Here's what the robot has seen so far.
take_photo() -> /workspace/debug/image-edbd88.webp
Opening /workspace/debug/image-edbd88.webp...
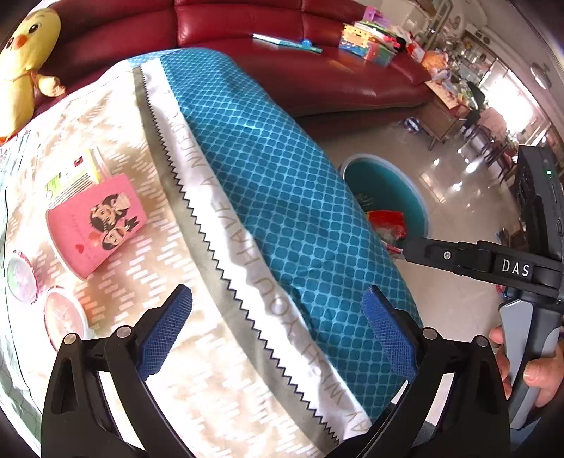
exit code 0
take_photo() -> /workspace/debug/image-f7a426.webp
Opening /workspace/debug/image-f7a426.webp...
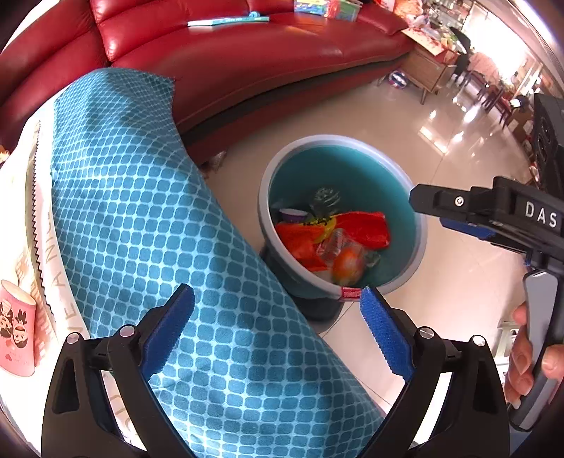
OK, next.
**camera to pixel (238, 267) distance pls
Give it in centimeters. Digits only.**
14.5

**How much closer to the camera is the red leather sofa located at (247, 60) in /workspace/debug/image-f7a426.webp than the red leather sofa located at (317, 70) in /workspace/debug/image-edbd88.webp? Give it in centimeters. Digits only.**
19.7

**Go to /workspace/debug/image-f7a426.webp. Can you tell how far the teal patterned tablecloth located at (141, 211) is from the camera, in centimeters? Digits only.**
15.1

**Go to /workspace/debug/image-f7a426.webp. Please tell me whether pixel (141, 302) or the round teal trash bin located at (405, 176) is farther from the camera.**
round teal trash bin located at (405, 176)

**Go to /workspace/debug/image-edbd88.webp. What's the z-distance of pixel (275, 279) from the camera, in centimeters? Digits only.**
19.1

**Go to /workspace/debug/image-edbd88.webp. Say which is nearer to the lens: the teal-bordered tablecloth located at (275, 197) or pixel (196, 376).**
pixel (196, 376)

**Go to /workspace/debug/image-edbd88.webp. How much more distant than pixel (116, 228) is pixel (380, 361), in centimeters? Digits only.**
2.5

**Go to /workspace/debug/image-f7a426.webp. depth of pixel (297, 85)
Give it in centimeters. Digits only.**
61.7

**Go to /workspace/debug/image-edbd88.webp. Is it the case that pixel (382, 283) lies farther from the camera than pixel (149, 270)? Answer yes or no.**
Yes.

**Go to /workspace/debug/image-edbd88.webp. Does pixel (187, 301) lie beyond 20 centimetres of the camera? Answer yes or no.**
No.

